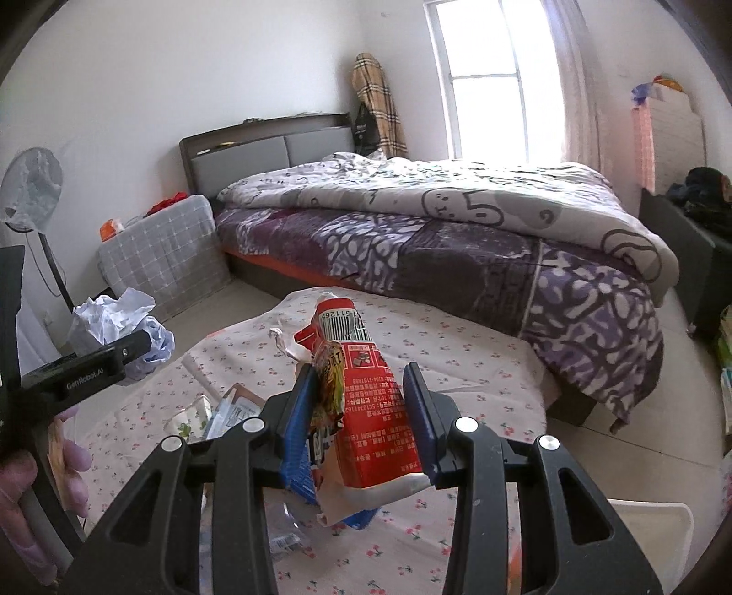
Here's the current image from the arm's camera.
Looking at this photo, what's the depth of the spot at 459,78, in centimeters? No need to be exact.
approx. 184cm
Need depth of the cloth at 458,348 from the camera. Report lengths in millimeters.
approx. 402mm
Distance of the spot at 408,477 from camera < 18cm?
yep
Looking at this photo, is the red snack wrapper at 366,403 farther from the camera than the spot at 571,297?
nope
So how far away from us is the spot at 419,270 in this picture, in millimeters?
approx. 541mm
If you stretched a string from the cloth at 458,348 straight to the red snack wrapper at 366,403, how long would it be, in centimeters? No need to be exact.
approx. 33cm
